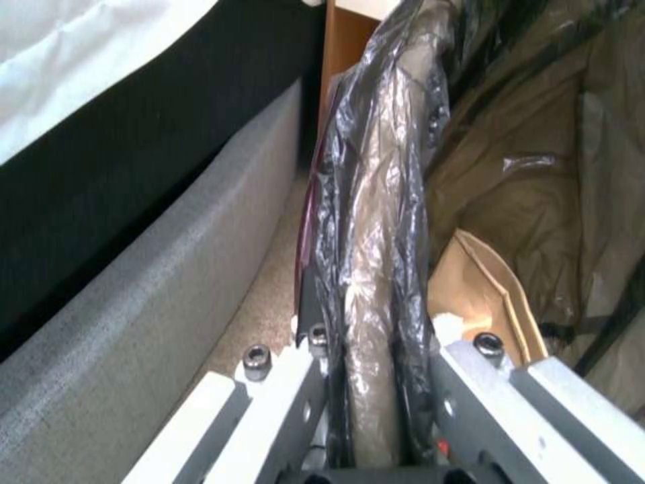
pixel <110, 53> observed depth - 7.9 in
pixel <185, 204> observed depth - 14.5 in
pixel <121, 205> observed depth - 11.9 in
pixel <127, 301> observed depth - 11.8 in
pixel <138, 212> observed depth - 12.8 in
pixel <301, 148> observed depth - 27.3 in
